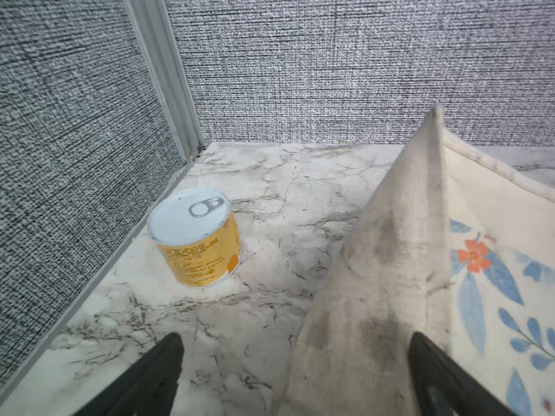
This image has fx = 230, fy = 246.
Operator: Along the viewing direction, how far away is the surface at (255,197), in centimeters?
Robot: That's 32.7 cm.
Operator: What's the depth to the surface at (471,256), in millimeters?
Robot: That's 145 mm.
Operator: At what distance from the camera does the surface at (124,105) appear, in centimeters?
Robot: That's 35.5 cm.
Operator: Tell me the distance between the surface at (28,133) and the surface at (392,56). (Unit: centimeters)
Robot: 47.5 cm or so.
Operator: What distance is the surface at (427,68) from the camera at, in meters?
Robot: Close to 0.366 m.
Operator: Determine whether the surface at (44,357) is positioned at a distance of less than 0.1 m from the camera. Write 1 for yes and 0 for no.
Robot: 0
